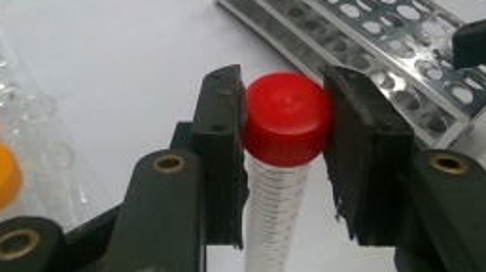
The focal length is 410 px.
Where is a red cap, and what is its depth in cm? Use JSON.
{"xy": [288, 108], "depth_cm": 9.9}
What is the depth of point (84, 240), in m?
0.067
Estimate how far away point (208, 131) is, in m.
0.078
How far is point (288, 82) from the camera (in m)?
0.107
